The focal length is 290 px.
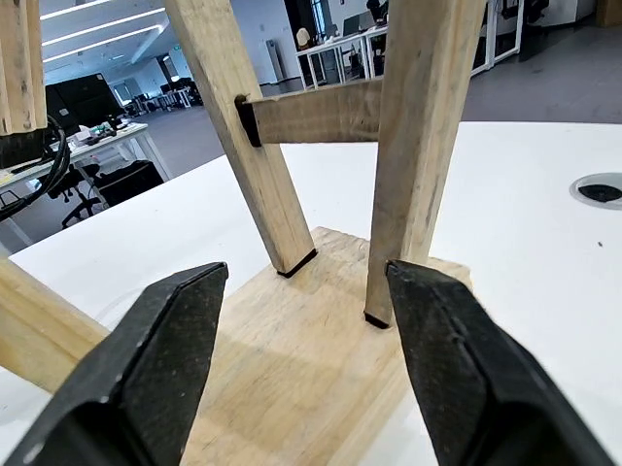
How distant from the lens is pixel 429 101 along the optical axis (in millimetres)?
97

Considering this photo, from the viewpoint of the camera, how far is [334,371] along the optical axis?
170 millimetres

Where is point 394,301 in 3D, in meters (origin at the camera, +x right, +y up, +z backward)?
(0.028, -0.016, -0.094)

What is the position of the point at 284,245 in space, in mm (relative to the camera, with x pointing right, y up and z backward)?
(-19, 6, -242)

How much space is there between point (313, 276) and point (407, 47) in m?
0.18

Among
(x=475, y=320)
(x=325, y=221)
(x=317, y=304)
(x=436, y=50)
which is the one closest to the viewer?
(x=475, y=320)

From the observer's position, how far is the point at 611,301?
0.543 feet

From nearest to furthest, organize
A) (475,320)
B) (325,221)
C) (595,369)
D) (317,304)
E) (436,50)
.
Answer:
(475,320), (436,50), (595,369), (317,304), (325,221)

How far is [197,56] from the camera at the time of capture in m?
0.17

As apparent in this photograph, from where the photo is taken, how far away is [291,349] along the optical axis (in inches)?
7.62

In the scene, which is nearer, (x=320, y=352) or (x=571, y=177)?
(x=320, y=352)

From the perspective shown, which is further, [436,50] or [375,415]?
[375,415]

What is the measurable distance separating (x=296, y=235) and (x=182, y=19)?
0.15 meters

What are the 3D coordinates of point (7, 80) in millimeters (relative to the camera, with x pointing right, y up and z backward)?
(-164, 95, -157)

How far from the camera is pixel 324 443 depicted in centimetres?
14.3

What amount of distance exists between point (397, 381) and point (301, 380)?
0.177 feet

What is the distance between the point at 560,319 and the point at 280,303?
17.8cm

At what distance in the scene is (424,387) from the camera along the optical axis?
0.07 metres

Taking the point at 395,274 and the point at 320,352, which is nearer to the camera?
the point at 395,274

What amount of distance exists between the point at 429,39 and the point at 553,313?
0.549 ft

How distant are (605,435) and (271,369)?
0.531ft

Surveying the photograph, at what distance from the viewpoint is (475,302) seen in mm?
65

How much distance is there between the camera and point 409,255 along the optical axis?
134 millimetres
